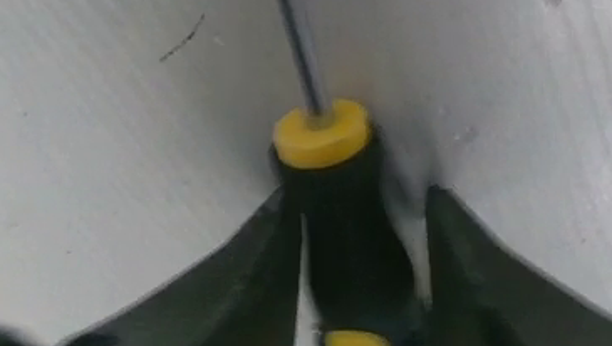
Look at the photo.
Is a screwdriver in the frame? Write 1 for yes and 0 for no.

1

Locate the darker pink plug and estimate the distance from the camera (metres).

Not in the image.

